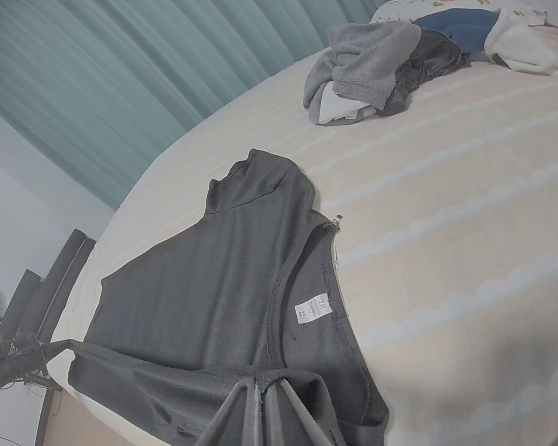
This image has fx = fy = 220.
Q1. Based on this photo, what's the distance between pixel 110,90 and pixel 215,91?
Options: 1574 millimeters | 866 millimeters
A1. 866 millimeters

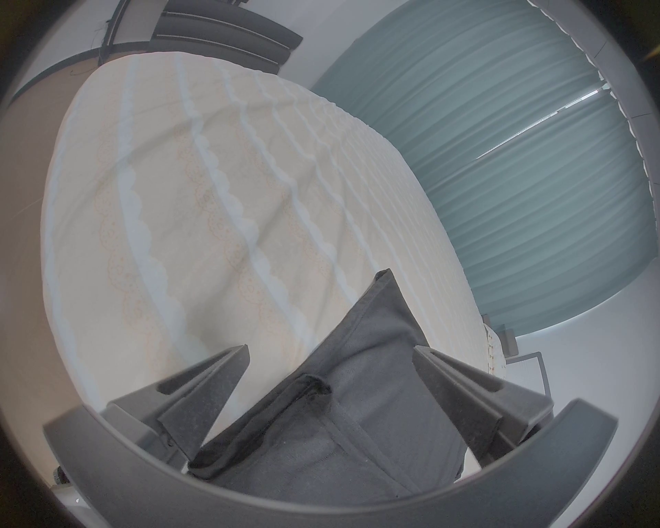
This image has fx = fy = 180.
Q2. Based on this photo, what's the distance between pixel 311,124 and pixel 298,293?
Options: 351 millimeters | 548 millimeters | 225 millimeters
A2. 351 millimeters

